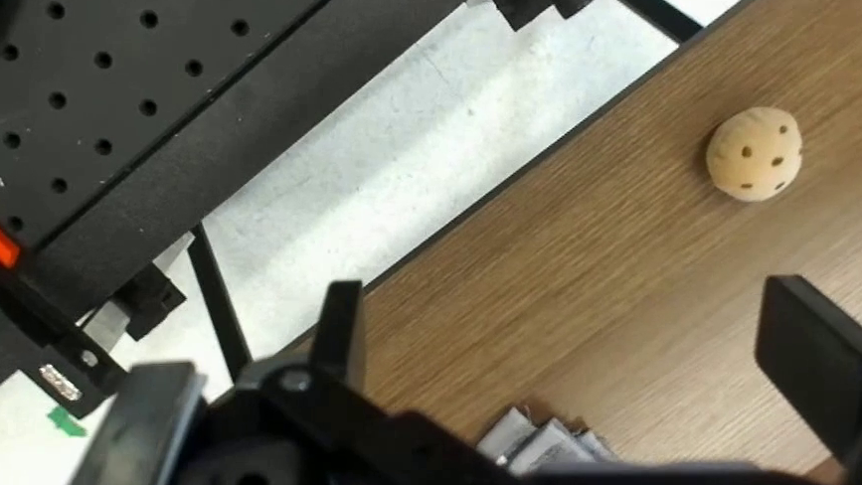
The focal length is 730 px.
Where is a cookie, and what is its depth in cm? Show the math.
Location: (756, 155)
Opposite edges: (753, 107), (753, 202)
Size in pixels = 202 - 107 = 95 px
True size ≈ 5.1 cm
Distance from the camera = focal length × true size / size in pixels = 730 × 5.1 / 95 = 39.2 cm
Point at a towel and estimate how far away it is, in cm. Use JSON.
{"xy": [547, 445], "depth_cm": 43.9}
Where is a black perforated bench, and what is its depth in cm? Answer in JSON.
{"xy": [105, 55], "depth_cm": 30.3}
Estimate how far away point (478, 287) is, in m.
0.425
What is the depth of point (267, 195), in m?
1.168
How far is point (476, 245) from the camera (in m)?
0.419
